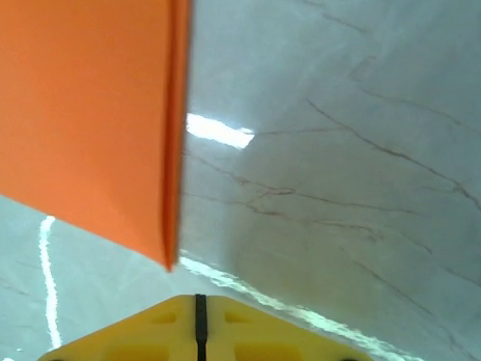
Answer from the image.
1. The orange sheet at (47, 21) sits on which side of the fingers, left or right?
Left
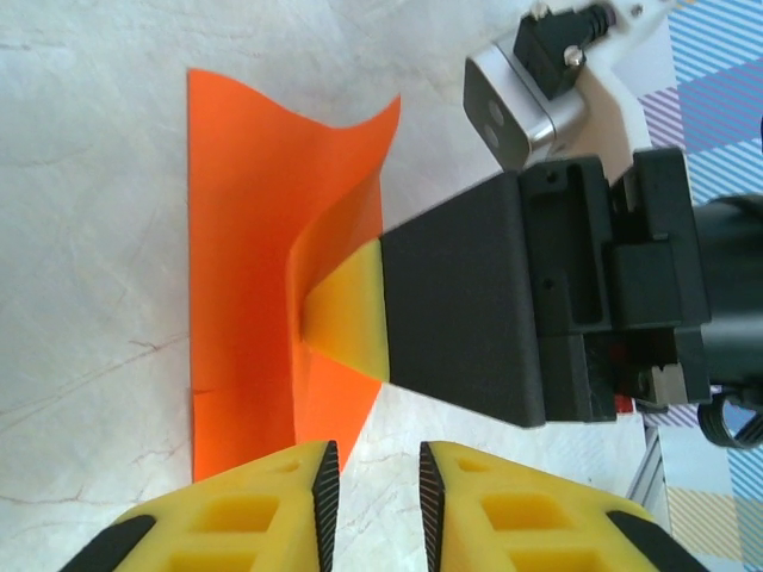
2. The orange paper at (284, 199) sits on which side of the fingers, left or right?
Left
